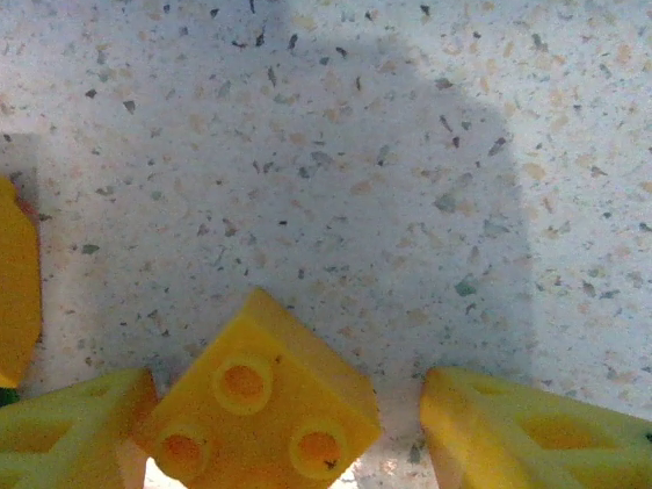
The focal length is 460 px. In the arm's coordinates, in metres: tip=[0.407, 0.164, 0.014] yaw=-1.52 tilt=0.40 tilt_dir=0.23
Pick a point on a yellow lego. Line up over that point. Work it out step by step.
Yellow lego: pixel (269, 417)
Spot straight below the gripper: (289, 390)
Error right in the image ~ -0.002 m
Error up in the image ~ 0.003 m
Image right, in the arm's axes = (cos(yaw), sin(yaw)) = (cos(-1.52), sin(-1.52)) = (0.051, -0.999)
Image up, in the arm's axes = (-sin(yaw), cos(yaw)) = (0.999, 0.051)
Move = error right * image right + error up * image up = -0.002 * (0.051, -0.999) + 0.003 * (0.999, 0.051) = (0.003, 0.002) m
New position = tip + move = (0.407, 0.164) + (0.003, 0.002) = (0.410, 0.166) m
Distance to move = sqrt(0.003**2 + 0.002**2) = 0.004 m
Lined up already (within 0.02 m)? 0.004 < 0.02, so yes
